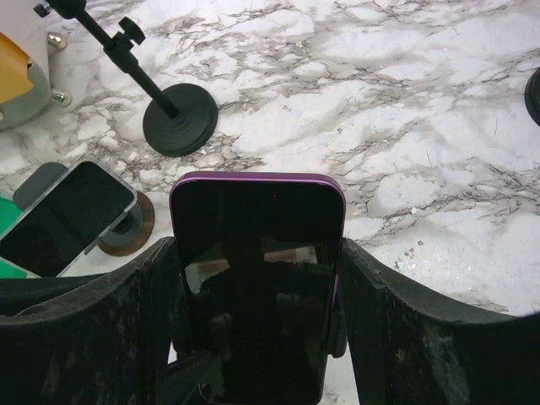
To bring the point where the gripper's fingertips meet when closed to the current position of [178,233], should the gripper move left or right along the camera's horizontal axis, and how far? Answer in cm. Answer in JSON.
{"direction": "left", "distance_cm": 3.3}

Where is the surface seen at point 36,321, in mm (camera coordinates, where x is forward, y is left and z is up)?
(60, 43, -21)

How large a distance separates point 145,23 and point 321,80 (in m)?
0.332

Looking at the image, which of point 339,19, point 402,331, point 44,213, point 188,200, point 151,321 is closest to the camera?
point 402,331

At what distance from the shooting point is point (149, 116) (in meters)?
0.472

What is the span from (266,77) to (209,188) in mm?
384

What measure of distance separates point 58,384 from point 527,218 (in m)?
0.418

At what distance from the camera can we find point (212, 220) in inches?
5.21

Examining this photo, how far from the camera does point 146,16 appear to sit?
0.558 m

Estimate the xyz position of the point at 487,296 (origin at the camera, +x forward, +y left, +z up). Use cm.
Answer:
(33.3, -21.9, -9.3)

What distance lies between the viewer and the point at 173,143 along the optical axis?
0.452 metres

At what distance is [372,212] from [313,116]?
0.483 ft

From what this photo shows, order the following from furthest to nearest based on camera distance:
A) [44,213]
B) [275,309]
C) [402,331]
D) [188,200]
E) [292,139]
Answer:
[292,139] → [44,213] → [275,309] → [188,200] → [402,331]

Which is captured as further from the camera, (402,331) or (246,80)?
(246,80)

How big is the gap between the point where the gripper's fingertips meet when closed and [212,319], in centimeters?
4.3

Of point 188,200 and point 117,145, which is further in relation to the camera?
point 117,145

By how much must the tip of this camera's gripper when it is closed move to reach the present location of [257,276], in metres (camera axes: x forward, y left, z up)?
(-0.004, 0.001, -0.012)

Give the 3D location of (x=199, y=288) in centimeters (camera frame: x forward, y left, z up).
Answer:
(14.9, 3.3, -3.7)

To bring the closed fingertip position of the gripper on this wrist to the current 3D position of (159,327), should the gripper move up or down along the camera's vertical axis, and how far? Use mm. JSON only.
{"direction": "down", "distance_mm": 24}

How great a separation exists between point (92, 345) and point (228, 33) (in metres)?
0.524

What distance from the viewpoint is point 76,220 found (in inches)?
14.49

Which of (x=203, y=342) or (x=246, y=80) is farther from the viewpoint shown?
(x=246, y=80)

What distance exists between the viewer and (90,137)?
512 mm

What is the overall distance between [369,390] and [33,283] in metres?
0.171

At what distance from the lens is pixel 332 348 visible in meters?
0.164

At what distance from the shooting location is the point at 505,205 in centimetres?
35.2

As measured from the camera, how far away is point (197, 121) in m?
0.453
